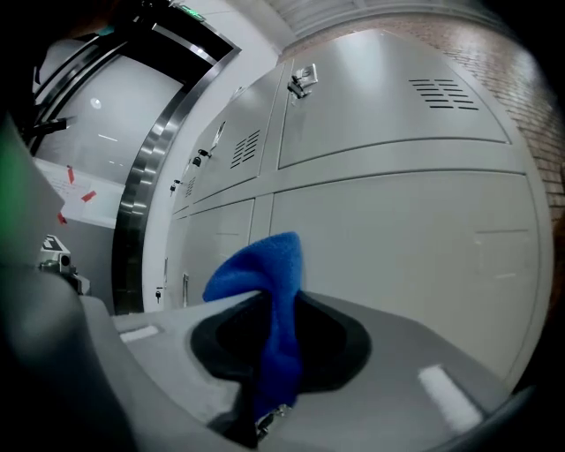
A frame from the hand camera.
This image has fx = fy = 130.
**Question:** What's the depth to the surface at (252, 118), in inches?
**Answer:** 9.3

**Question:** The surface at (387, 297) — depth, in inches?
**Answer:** 3.0

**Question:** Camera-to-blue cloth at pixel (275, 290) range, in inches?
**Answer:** 3.9

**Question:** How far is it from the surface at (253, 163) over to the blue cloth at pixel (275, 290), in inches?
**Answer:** 7.0

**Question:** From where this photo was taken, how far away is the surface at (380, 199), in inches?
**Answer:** 3.6

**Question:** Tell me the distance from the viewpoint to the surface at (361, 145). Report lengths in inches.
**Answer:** 4.2

